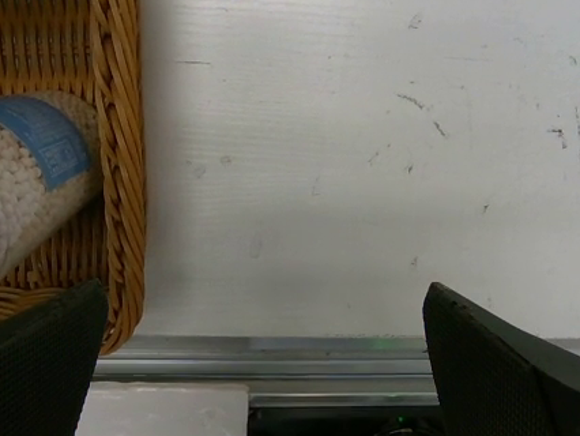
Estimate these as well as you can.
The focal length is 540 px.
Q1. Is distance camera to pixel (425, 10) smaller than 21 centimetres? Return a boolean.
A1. false

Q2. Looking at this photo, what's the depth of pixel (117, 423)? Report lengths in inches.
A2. Approximately 12.7 inches.

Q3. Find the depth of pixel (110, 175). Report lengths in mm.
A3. The camera is 224 millimetres from pixel (110, 175).

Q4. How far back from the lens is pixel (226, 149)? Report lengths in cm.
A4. 28.3 centimetres or so.

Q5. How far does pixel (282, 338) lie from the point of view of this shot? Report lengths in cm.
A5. 32.1 centimetres.

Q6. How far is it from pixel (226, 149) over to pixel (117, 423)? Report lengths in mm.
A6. About 183 millimetres, straight-line.

